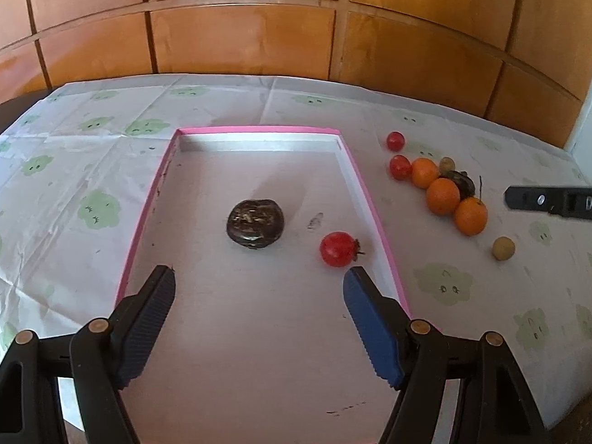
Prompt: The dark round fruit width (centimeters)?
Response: Looks like 4.5 cm.

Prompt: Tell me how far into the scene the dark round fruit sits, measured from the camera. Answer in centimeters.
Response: 21.0 cm.

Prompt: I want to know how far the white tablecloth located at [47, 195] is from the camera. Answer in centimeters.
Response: It's roughly 27.0 cm from the lens.

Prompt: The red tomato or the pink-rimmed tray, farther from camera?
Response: My answer is the pink-rimmed tray.

